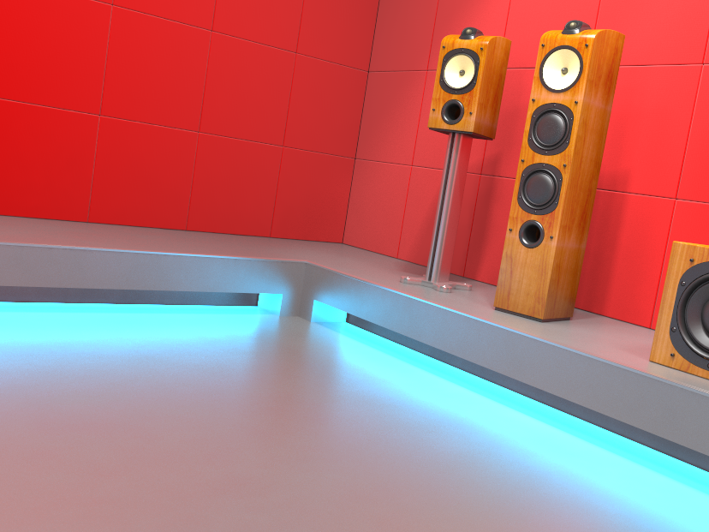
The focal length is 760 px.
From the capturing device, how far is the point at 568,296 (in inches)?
109

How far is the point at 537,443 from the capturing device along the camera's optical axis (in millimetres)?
2127

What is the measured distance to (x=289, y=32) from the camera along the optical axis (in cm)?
400

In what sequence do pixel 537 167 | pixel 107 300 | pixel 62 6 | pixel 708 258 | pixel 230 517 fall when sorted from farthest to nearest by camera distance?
pixel 62 6 > pixel 107 300 > pixel 537 167 > pixel 708 258 > pixel 230 517

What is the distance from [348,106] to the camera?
431 centimetres

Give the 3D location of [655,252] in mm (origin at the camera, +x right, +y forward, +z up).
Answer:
(1148, 2908, 52)

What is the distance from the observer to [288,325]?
10.4ft

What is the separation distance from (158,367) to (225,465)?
0.73m

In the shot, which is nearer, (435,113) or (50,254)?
(50,254)

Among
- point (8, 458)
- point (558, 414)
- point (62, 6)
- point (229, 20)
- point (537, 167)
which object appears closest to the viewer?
point (8, 458)

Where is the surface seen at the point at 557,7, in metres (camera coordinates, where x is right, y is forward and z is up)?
(0.89, 3.32, 1.13)

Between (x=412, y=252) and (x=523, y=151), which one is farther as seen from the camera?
(x=412, y=252)

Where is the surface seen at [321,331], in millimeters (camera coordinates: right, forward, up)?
(-137, 3159, -271)

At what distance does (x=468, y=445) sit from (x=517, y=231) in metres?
0.96

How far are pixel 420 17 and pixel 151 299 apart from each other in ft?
6.79

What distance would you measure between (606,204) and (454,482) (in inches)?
67.9

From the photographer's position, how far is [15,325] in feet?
8.24

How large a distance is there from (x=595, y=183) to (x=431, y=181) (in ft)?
4.10

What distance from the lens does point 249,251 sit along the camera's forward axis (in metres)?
3.40

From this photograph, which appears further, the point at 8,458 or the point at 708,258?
the point at 708,258

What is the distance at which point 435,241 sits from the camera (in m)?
3.13

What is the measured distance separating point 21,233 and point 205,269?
704 mm

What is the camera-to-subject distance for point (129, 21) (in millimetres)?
3485
